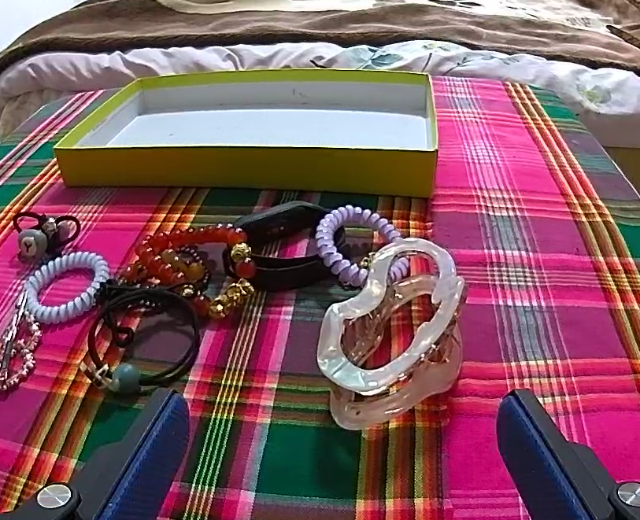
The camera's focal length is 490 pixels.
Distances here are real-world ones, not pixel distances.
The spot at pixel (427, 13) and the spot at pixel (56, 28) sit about 31 inches from each other.
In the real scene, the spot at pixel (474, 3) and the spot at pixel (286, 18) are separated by 22 inches, point to point.
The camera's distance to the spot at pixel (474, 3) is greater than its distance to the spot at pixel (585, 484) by 40 inches.
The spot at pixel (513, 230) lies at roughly 11 inches from the camera.
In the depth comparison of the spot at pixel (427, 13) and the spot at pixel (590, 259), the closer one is the spot at pixel (590, 259).
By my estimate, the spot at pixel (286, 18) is 35 inches from the camera.
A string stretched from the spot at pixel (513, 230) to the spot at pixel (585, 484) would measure 9 inches.
